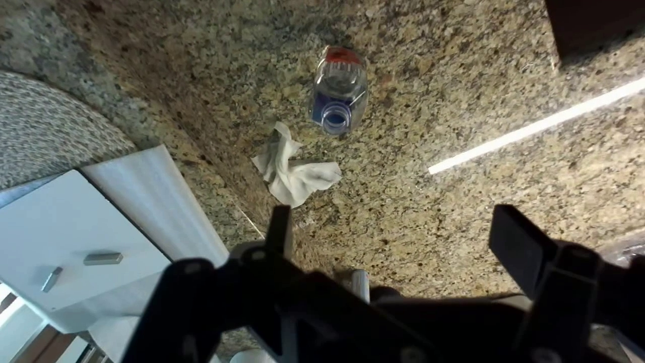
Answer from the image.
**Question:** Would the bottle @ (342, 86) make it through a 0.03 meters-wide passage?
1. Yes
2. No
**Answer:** 2. No

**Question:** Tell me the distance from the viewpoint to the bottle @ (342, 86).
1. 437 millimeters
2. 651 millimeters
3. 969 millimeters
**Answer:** 1. 437 millimeters

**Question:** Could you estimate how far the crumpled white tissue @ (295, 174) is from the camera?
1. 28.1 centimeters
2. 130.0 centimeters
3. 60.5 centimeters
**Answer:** 3. 60.5 centimeters

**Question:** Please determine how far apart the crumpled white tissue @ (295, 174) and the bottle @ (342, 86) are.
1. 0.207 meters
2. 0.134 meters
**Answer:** 1. 0.207 meters

